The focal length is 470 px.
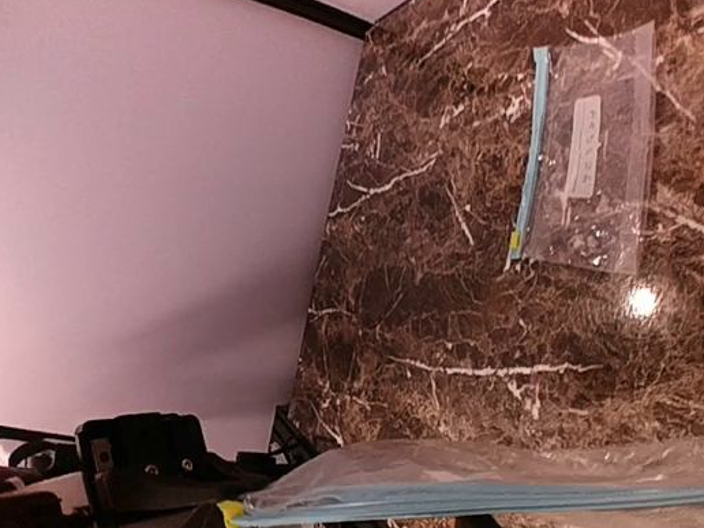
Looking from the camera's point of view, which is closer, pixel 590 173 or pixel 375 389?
pixel 590 173

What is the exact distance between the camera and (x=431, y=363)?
467 millimetres

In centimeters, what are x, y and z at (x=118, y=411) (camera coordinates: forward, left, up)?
(68.2, 38.8, -24.1)

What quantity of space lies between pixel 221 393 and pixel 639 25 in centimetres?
77.4

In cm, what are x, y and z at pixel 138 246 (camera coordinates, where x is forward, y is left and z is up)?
(68.6, 33.6, 3.1)

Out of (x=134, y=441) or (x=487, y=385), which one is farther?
(x=487, y=385)

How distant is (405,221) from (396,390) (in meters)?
0.200

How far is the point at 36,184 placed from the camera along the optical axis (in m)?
0.604

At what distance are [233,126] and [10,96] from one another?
1.256 feet

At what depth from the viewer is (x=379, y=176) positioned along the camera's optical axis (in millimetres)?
640

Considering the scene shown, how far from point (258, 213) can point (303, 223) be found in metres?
0.081

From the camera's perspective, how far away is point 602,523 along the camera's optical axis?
25.8 cm

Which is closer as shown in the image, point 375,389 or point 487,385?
point 487,385

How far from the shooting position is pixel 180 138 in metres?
0.704

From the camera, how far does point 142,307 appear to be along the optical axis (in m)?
0.694

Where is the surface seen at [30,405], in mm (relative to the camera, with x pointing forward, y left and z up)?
(613, 524, -225)

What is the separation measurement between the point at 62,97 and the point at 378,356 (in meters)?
0.620

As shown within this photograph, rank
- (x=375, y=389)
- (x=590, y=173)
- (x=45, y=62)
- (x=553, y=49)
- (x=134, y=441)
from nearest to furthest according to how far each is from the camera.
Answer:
(x=134, y=441) → (x=590, y=173) → (x=553, y=49) → (x=375, y=389) → (x=45, y=62)

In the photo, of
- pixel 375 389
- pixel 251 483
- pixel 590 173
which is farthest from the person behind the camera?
pixel 375 389

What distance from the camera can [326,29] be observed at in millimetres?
800

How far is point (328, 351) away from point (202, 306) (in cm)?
22.6

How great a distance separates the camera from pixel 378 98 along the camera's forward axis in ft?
2.261

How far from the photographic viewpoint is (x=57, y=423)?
634mm
